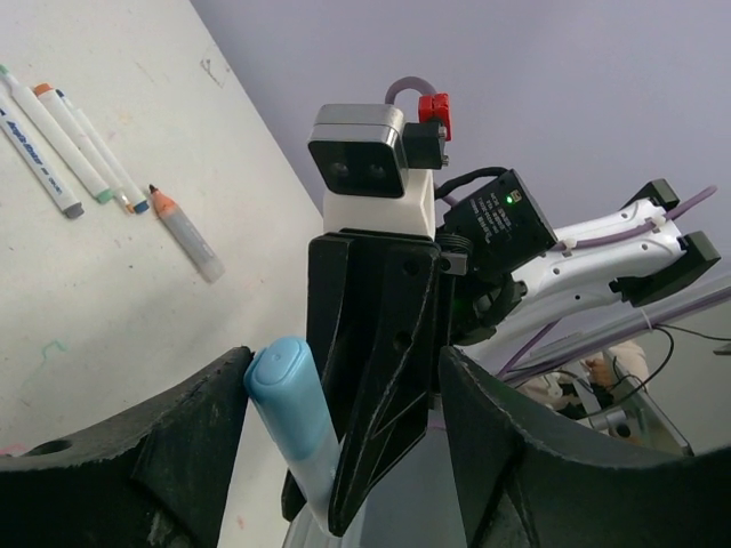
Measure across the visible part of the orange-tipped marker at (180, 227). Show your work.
Physical size ≈ 10.3 cm
Endpoints: (149, 185), (218, 278)
Size in the image = √((218 − 149)² + (278 − 185)²) = 116 px
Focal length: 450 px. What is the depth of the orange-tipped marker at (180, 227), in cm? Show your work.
Depth = focal length × physical size / size in the image = 450 × 10.3 / 116 = 40.0 cm
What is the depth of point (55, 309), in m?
0.275
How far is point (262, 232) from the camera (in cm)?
56.6
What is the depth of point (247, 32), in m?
0.742
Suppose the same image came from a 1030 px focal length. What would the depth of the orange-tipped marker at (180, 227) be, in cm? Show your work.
Depth = focal length × physical size / size in the image = 1030 × 10.3 / 116 = 91.5 cm
